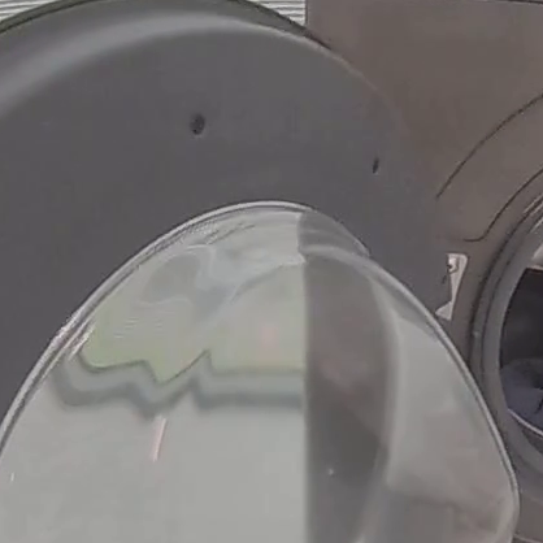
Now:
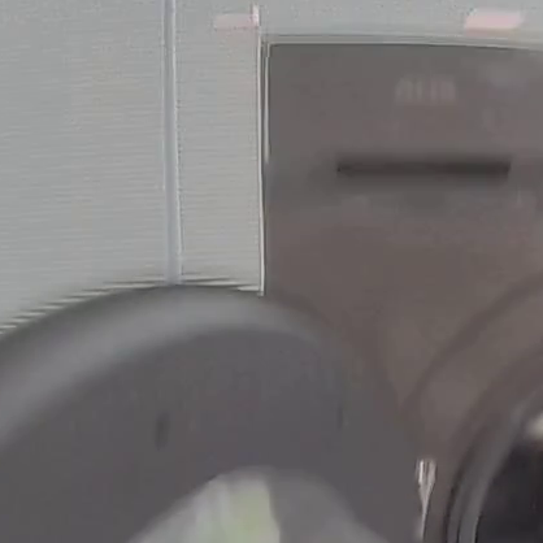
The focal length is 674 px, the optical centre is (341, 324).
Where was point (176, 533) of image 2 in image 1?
[204, 239]
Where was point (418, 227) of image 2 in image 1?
[463, 15]
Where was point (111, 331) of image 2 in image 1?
[152, 7]
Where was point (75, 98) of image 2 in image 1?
out of view
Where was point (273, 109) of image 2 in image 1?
out of view
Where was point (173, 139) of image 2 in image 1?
out of view
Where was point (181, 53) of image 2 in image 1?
out of view
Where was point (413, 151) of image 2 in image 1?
out of view
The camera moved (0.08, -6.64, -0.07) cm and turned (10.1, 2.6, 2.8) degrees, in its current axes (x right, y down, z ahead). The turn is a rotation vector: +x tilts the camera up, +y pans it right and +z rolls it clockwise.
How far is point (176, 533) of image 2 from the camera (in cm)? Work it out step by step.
In image 1: (204, 239)
Lens distortion: too large to triangulate
Depth ≈ 25.1 cm
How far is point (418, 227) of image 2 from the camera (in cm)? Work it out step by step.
In image 1: (463, 15)
Lens distortion: too large to triangulate
Depth ≈ 45.4 cm
